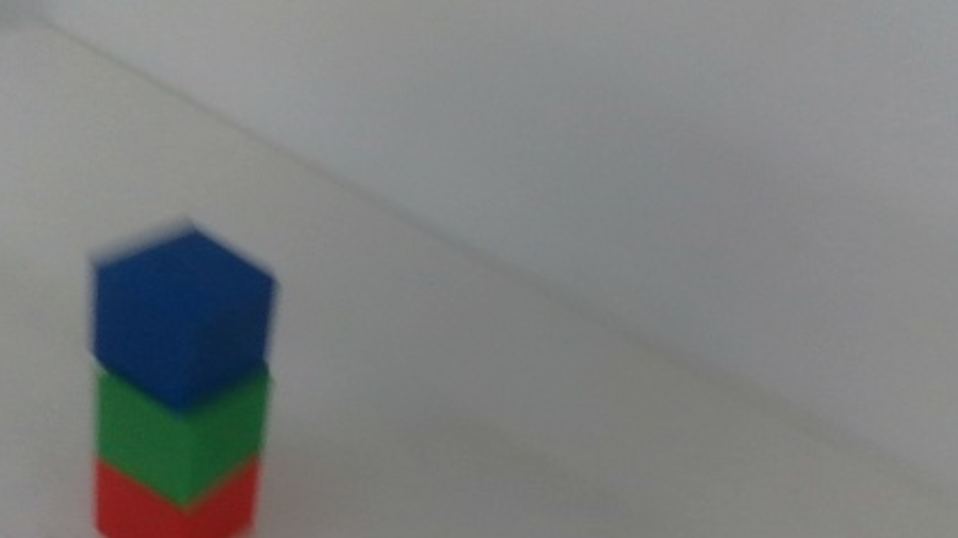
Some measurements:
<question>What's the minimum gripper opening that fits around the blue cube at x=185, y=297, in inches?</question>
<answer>3.1 inches.</answer>
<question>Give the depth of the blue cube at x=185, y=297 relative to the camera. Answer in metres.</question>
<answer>0.393 metres.</answer>
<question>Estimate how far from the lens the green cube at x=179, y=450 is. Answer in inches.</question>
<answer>16.8 inches.</answer>
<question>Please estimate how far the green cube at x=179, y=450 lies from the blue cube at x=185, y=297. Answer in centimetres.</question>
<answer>7.1 centimetres.</answer>
